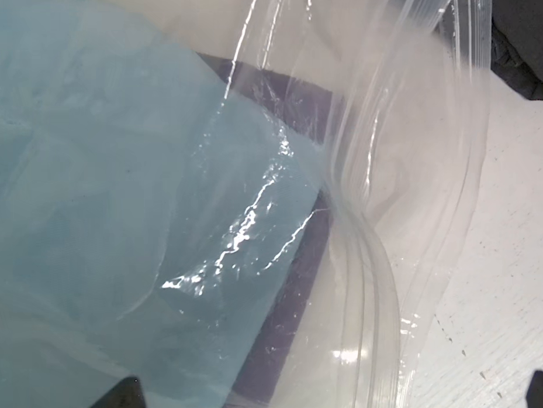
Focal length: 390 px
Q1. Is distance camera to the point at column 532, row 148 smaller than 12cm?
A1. No

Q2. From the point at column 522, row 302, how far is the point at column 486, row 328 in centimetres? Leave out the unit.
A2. 3.3

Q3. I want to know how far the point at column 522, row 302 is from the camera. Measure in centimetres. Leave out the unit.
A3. 26.6

